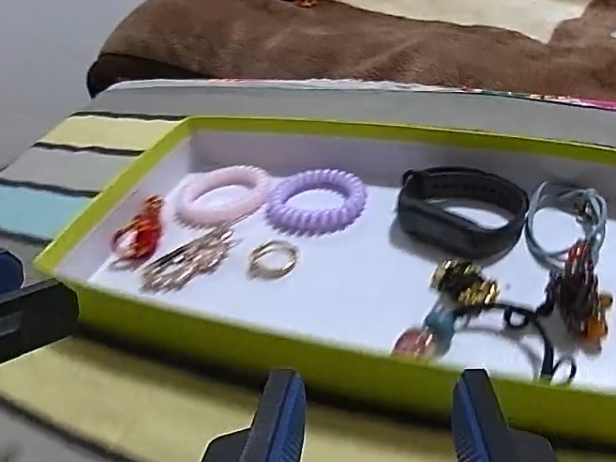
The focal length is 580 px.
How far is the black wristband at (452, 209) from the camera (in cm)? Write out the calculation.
Physical size: about 6.1 cm
Edges: (399, 195), (522, 228)
Size in pixels = sqrt((522 - 399)^2 + (228 - 195)^2) = 127 px
Depth = focal length * physical size / size in pixels = 580 * 6.1 / 127 = 27.9 cm
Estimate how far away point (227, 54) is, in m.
0.72
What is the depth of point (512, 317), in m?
0.24
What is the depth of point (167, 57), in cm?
76.8
